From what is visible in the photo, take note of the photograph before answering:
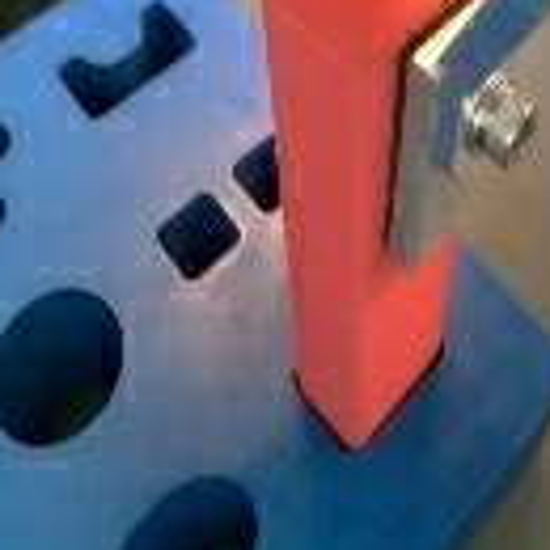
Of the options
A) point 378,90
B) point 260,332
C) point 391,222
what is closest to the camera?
point 378,90

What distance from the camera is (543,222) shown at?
0.283 meters

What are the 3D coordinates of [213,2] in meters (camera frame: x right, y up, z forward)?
(-0.025, 0.086, 0.284)

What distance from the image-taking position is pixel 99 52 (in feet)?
0.902

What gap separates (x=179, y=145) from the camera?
0.249 m

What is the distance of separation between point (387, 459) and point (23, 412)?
0.126 meters

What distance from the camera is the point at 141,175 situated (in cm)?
24.4

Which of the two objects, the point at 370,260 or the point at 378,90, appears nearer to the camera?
the point at 378,90

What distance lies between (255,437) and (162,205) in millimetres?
76

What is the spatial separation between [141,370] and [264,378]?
3.8 cm

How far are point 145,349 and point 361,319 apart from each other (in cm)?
8.4

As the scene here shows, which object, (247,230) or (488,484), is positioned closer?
(488,484)

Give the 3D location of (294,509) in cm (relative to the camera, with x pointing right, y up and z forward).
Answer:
(0.6, -5.0, 18.5)

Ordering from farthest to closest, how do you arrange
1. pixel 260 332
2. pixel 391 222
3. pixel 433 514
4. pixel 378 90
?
pixel 260 332 → pixel 433 514 → pixel 391 222 → pixel 378 90

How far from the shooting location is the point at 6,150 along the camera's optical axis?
0.873 feet

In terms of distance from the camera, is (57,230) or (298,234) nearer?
(298,234)

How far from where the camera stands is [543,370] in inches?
7.82

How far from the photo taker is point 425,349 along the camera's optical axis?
188 millimetres

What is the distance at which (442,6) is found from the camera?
117 millimetres

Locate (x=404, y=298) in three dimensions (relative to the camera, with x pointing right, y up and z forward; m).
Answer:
(0.032, -0.004, 0.164)

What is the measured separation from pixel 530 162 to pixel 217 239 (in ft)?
0.491

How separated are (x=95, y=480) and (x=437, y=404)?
0.102 meters

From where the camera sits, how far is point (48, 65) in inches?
10.75
